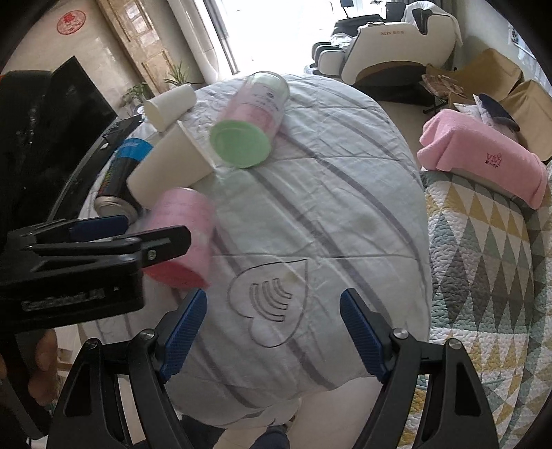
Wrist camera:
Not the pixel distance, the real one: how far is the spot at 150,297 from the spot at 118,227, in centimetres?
about 7.3 cm
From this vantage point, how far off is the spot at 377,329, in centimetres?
about 7.6 cm
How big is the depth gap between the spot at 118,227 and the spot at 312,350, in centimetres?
about 2.1 cm
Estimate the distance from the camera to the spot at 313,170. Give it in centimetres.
about 20.0 cm
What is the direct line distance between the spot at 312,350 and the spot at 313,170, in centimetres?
about 16.0 cm
